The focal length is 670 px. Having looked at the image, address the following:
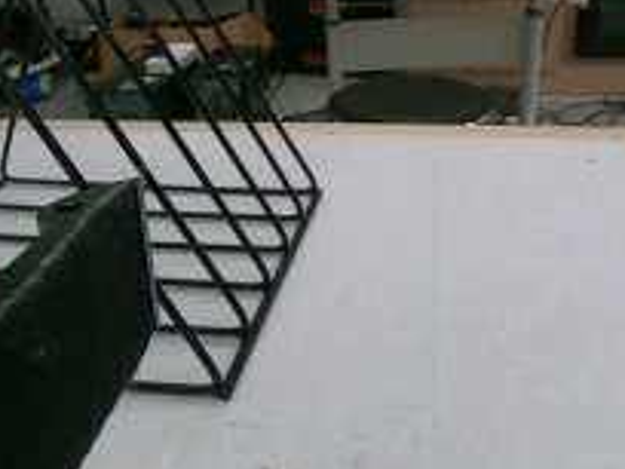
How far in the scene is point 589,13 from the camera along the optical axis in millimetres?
2395

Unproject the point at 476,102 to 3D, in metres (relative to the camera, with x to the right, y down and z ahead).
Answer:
(0.305, -0.245, 1.204)

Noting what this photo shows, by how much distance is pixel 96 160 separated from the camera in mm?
430

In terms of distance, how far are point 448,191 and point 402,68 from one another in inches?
63.10

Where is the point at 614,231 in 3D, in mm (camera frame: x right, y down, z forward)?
(146, -1, 311)

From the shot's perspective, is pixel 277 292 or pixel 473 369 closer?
pixel 473 369

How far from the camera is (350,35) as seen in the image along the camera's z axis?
182.1 centimetres

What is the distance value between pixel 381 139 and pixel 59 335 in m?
0.377

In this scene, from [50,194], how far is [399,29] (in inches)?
63.22

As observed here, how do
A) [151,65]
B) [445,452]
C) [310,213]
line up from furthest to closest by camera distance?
[151,65], [310,213], [445,452]

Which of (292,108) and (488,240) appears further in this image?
(292,108)

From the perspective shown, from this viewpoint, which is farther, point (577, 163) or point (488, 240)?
point (577, 163)

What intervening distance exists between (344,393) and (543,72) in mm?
2554

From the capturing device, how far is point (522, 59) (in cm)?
191.4

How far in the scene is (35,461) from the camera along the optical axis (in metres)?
0.071

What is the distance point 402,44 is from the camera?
6.106ft

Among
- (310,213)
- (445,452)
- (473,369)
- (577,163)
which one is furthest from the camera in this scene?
(577,163)

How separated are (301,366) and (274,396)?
0.059 feet

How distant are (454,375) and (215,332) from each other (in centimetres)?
9.3

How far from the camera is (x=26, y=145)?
18.03 inches

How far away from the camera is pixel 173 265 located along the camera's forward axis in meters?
0.314

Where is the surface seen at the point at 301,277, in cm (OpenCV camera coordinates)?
(-0.4, 1.8, 29.7)

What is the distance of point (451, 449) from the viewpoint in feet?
0.676
